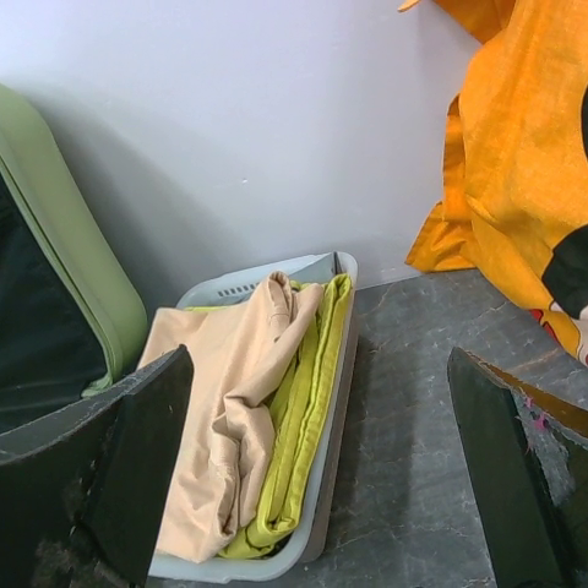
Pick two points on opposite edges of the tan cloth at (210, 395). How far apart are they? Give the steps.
Actual size: about 25.8 cm
Opposite edges: (162, 551), (238, 305)
Size in pixels = sqrt((238 - 162)^2 + (551 - 305)^2) = 257 px
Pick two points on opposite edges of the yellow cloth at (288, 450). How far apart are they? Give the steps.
Actual size: about 26.7 cm
Opposite edges: (253, 557), (346, 276)
Size in pixels = sqrt((346 - 253)^2 + (557 - 276)^2) = 296 px
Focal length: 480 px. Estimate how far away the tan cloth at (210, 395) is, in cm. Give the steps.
Distance = focal length * actual size / size in pixels = 480 * 25.8 / 257 = 48.2 cm
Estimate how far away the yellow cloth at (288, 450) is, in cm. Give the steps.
Distance = focal length * actual size / size in pixels = 480 * 26.7 / 296 = 43.3 cm
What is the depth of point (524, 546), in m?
0.095
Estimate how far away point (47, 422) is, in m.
0.090
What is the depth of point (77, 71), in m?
0.523
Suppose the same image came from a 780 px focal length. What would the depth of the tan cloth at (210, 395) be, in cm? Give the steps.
Distance = focal length * actual size / size in pixels = 780 * 25.8 / 257 = 78.3 cm
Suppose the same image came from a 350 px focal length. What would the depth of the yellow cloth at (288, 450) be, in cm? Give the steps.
Distance = focal length * actual size / size in pixels = 350 * 26.7 / 296 = 31.6 cm
